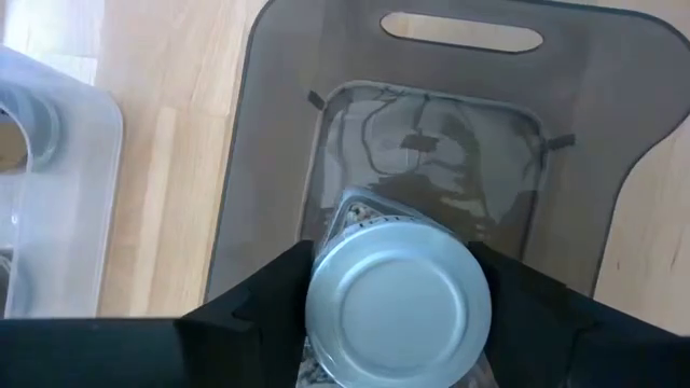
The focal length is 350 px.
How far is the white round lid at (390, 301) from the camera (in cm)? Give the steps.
Physical size ≈ 3.7 cm
Endpoints: (306, 301), (490, 301)
Size in pixels = 490 − 306 = 184 px
Depth = focal length × physical size ÷ size in pixels = 350 × 3.7 ÷ 184 = 7.0 cm
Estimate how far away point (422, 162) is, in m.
0.180
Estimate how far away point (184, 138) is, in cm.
20.0
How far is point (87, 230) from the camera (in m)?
0.210
